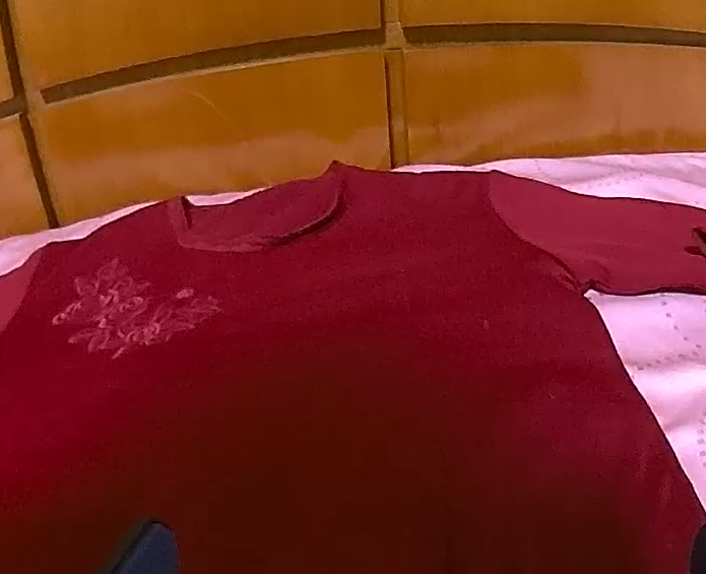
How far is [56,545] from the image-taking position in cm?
25.2

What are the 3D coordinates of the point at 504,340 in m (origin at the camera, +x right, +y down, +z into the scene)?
(0.082, 0.029, 0.334)

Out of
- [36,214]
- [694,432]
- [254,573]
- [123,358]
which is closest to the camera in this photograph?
[254,573]

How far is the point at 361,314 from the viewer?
0.374 m

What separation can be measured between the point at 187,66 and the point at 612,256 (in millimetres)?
440

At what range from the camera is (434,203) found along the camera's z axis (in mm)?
486

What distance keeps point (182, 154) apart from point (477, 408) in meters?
0.465

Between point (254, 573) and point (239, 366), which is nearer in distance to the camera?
point (254, 573)

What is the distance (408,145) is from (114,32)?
0.328 m

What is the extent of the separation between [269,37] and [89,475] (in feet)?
1.466

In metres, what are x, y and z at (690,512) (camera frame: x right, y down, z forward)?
(0.137, 0.091, 0.220)

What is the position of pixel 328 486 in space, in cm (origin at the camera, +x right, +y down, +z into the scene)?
(-1.2, 8.6, 26.3)

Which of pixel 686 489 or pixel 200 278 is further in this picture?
pixel 200 278

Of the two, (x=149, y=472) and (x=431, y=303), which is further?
(x=431, y=303)

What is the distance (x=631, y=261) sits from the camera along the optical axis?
1.274 feet

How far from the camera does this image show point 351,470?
270mm

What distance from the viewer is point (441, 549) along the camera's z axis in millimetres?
228

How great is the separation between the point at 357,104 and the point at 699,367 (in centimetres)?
42.7

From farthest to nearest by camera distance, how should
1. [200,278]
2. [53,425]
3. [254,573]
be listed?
[200,278]
[53,425]
[254,573]

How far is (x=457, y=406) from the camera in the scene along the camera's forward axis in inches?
11.60

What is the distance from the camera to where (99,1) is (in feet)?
1.794

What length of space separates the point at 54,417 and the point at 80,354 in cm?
5.9

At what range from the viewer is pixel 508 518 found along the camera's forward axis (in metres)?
0.234
